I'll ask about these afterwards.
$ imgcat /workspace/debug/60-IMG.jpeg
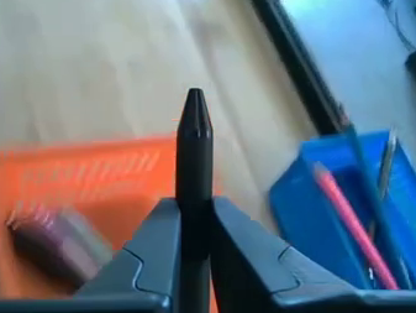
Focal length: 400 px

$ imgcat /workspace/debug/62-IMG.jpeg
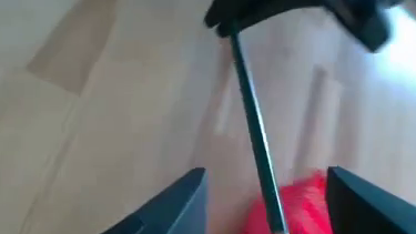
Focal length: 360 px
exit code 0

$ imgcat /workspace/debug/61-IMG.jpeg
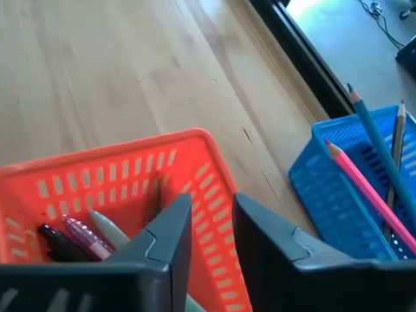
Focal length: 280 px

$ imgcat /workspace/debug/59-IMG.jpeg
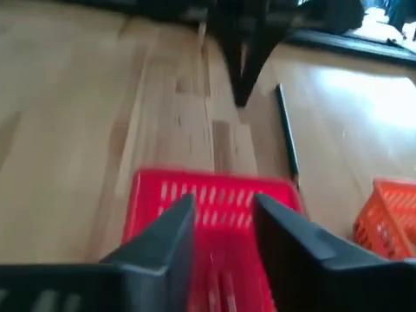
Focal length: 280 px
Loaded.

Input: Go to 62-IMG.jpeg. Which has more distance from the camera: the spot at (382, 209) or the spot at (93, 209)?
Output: The spot at (93, 209)
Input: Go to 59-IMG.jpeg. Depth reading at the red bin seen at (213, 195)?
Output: 8.0 inches
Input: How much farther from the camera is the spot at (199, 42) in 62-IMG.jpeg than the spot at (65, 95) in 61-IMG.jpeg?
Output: 2.5 inches
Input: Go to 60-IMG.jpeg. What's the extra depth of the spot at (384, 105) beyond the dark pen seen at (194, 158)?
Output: 83.0 inches
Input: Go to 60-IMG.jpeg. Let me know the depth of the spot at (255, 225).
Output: 3.5 inches
